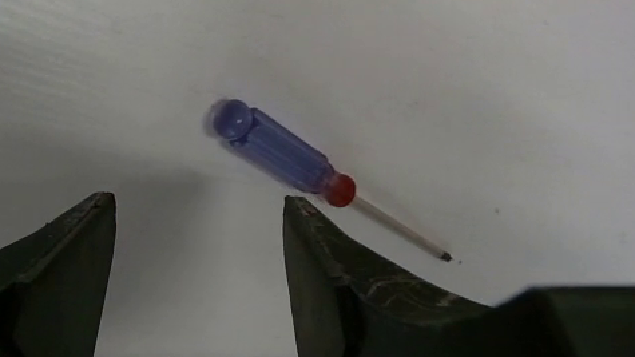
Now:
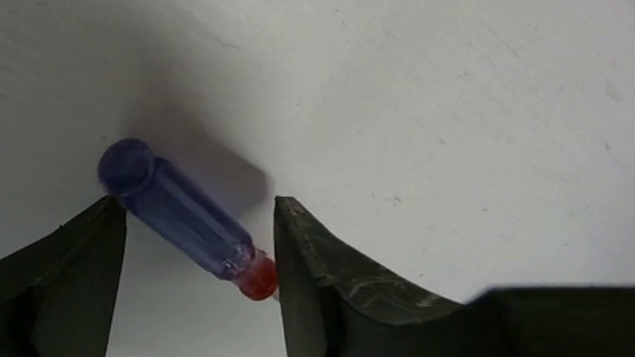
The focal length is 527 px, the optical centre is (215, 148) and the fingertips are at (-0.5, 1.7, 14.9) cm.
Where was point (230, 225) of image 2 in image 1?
[313, 150]
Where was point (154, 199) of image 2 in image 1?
[253, 136]
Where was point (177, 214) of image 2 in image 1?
[271, 145]
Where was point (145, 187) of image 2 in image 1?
[252, 125]
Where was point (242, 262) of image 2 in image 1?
[327, 177]
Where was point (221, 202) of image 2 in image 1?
[300, 135]
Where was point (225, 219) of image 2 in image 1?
[309, 147]
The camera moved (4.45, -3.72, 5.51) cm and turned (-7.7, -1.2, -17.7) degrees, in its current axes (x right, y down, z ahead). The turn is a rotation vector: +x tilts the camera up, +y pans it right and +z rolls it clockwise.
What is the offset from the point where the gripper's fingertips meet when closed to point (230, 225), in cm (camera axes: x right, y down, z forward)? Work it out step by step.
Match in image 1: (313, 150)
Lens distortion: small
Without the rotation = (313, 150) rotated by (7.7, 1.2, 17.7) degrees = (330, 112)
Shift in y = 112 − 225 = -113 px
Pixels from centre = 112 − 148 = -36 px
Depth = (focal length × move down − pixels from centre × move ahead) / shift = (527 × (-3.72) − (-36) × 5.51) / (-113) = (-1960.44 − (-198.36)) / (-113) = -1762.08 / (-113) = 15.6 cm
Right of the camera = (x − centre x) × depth / focal length = (230 − 215) × 15.6 / 527 = 0.4 cm
Down from the camera = (y − centre y) × depth / focal length = (225 − 148) × 15.6 / 527 = 2.3 cm
Offset = (right, down, depth) − fingertips = (0.4, 2.3, 15.6) − (-0.5, 1.7, 14.9) = (0.9, 0.6, 0.7) cm
Between the fingers? yes
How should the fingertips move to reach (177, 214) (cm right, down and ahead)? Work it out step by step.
Match in image 1: (271, 145)
Lens distortion: small
Without the rotation = (271, 145) rotated by (7.7, 1.2, 17.7) degrees = (292, 94)
Shift in y = 94 − 214 = -120 px
Pixels from centre = 94 − 148 = -54 px
Depth = (focal length × move down − pixels from centre × move ahead) / shift = (527 × (-3.72) − (-54) × 5.51) / (-120) = (-1960.44 − (-297.54)) / (-120) = -1662.9 / (-120) = 13.9 cm
Right of the camera = (x − centre x) × depth / focal length = (177 − 215) × 13.9 / 527 = -1.0 cm
Down from the camera = (y − centre y) × depth / focal length = (214 − 148) × 13.9 / 527 = 1.7 cm
Offset = (right, down, depth) − fingertips = (-1.0, 1.7, 13.9) − (-0.5, 1.7, 14.9) = (-0.5, 0.0, -1.0) cm
Between the fingers? yes
